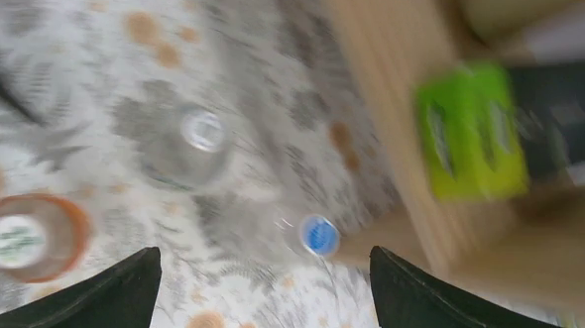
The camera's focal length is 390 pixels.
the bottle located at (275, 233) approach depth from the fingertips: 22.0 centimetres
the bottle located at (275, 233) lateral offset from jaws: 1.0 centimetres right
